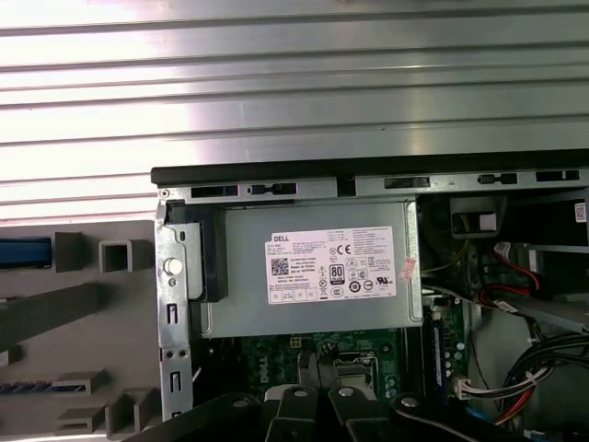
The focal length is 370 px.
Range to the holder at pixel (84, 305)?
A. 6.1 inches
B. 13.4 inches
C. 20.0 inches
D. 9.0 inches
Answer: B.
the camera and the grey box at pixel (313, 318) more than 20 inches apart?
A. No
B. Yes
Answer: A.
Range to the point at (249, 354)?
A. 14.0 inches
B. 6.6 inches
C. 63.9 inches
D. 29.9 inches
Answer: A.
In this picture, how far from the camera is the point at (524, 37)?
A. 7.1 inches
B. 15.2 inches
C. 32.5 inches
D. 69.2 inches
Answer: B.
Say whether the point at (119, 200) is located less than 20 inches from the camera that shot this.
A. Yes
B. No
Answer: A.
